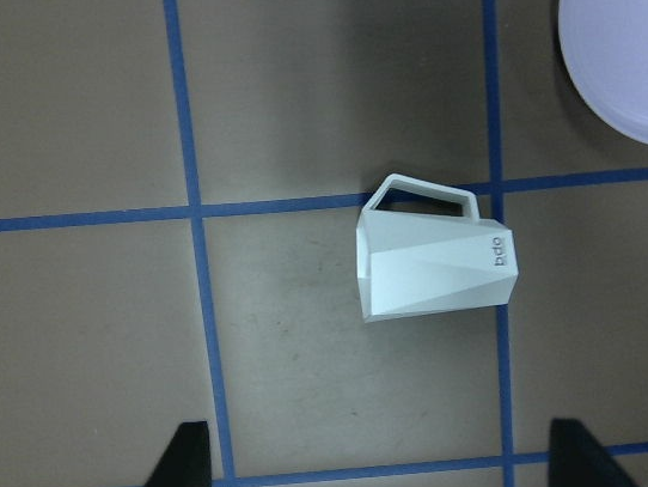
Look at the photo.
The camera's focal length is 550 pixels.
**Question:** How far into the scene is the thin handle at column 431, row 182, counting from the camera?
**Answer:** 42.0 cm.

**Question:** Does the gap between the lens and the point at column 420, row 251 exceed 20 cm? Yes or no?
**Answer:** Yes.

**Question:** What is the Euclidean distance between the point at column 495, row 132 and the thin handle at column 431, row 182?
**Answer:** 6.7 cm.

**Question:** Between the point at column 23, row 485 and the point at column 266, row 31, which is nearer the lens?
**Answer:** The point at column 266, row 31.

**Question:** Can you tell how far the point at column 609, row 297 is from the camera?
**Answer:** 45.5 cm.

